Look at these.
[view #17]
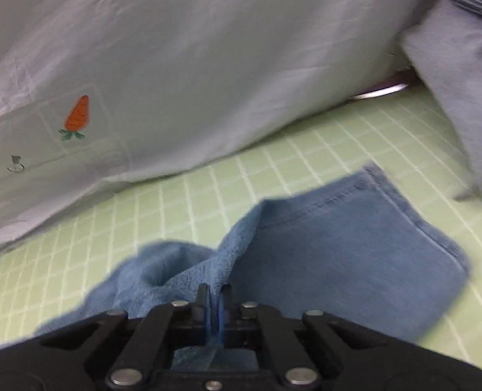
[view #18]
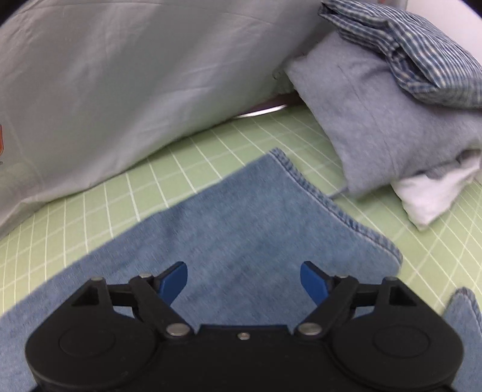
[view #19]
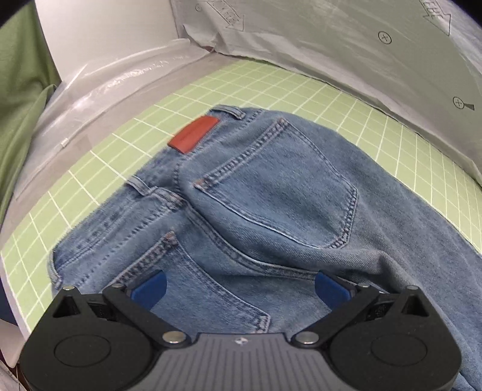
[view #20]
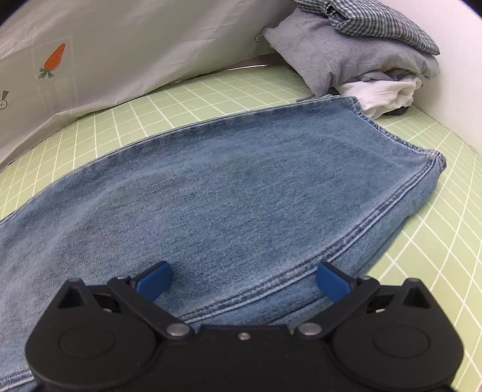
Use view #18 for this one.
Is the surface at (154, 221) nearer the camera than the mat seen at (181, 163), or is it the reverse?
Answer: The surface at (154, 221) is closest.
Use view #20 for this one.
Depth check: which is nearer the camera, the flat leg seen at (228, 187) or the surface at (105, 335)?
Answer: Closer: the surface at (105, 335)
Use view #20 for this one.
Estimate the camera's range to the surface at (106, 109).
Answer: Approximately 0.341 m.
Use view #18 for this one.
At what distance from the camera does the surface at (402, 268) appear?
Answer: The camera is 0.192 m from the surface at (402, 268).
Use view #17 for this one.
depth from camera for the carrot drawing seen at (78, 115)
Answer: It's roughly 0.316 m from the lens.
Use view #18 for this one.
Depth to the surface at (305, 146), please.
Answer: Roughly 0.323 m.
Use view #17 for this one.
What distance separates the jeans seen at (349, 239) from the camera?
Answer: Maybe 0.258 m.
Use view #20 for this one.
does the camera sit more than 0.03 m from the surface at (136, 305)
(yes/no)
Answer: yes
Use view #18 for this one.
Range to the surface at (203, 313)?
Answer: It's 0.166 m away.
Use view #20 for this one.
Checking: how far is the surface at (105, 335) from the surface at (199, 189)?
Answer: Best guess: 0.156 m.
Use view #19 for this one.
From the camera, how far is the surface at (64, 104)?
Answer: It's 0.335 m away.
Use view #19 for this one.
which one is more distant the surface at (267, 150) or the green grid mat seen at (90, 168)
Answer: I'd go with the green grid mat seen at (90, 168).
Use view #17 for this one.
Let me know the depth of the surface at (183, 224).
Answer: Roughly 0.331 m.
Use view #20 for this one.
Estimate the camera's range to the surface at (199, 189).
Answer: Estimated at 0.193 m.
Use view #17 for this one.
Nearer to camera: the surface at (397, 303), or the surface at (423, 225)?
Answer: The surface at (397, 303) is closest.
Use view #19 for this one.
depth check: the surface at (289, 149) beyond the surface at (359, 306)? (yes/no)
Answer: yes
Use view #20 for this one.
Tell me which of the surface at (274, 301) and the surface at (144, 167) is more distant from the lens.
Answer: The surface at (144, 167), it's more distant.
